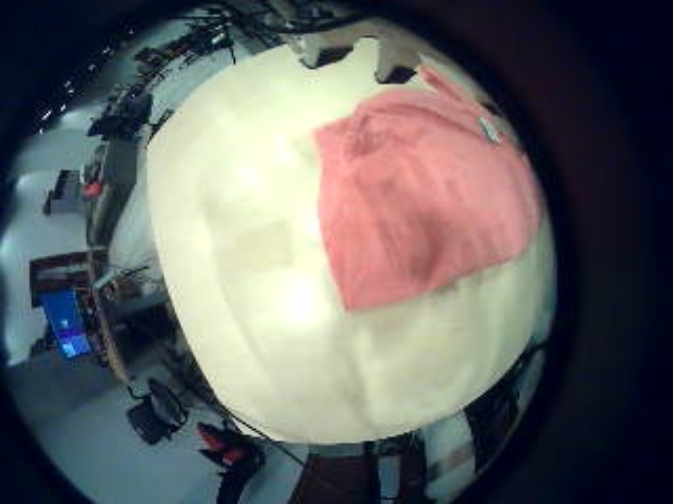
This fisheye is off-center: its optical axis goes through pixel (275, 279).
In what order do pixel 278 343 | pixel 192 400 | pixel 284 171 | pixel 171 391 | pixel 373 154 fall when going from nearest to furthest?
pixel 373 154 → pixel 284 171 → pixel 278 343 → pixel 171 391 → pixel 192 400

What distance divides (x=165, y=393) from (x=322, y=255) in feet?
5.512

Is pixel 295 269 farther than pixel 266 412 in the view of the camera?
No

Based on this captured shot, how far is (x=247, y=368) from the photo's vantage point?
0.704 feet

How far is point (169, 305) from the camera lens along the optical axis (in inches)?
58.32

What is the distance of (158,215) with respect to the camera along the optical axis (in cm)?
24.6

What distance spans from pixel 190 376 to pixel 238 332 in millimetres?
1856

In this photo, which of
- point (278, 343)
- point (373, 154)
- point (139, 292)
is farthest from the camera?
point (139, 292)

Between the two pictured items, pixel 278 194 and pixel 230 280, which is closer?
pixel 278 194

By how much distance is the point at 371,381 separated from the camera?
149 millimetres

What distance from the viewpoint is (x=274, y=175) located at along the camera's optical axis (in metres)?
0.155

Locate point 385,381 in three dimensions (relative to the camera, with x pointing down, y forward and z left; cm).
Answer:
(12.2, 14.2, -13.3)

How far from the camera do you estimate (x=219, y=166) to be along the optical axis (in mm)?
179

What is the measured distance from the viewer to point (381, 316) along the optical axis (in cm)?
13.7

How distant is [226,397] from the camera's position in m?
0.254

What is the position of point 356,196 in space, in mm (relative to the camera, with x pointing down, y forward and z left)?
(-74, 120, -72)

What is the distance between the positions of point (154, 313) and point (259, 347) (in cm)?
181.1

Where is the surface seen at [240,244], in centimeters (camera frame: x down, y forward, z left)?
(-4.2, 18.4, 4.1)

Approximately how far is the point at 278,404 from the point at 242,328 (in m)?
0.139

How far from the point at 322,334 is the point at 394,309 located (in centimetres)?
8.0

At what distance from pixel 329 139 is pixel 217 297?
0.756 ft

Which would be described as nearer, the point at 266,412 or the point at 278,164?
the point at 278,164

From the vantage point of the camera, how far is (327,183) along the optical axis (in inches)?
5.12
